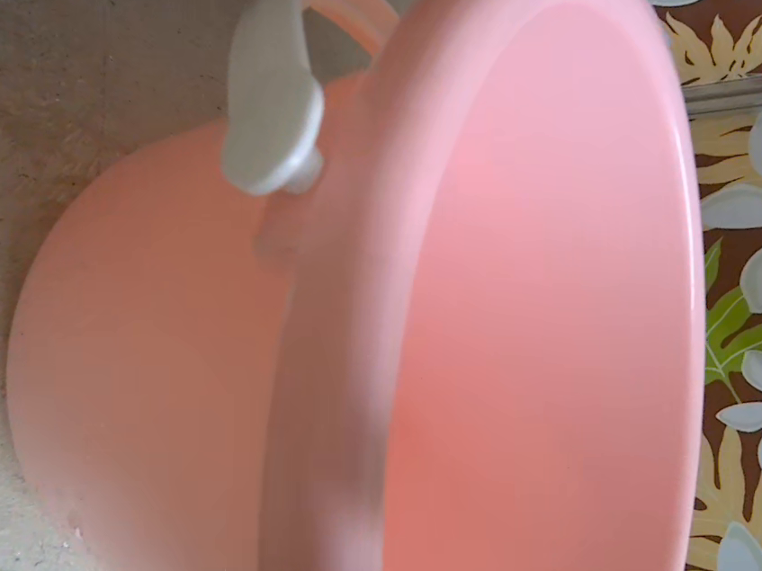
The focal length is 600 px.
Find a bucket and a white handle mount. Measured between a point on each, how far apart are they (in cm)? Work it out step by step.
Bucket: at (360, 329), depth: about 7.7 cm
White handle mount: at (282, 164), depth: about 8.1 cm
Offset across the image: about 2.3 cm
Depth offset = 8.1 - 7.7 = 0.4 cm
Total distance = sqrt(offset across the image^2 + depth offset^2) = sqrt(2.3^2 + 0.4^2) = 2.3 cm
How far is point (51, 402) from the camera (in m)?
0.175
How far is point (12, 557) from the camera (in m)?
0.214
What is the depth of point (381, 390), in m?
0.078
